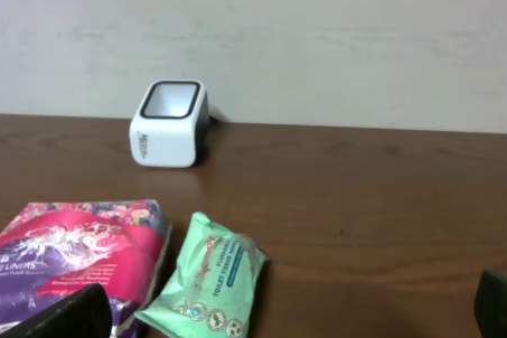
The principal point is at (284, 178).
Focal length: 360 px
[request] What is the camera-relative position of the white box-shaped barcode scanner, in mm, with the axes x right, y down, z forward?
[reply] (-144, -76, 464)
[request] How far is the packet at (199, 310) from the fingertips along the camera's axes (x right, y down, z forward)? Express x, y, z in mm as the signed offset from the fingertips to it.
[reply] (-57, 54, 148)
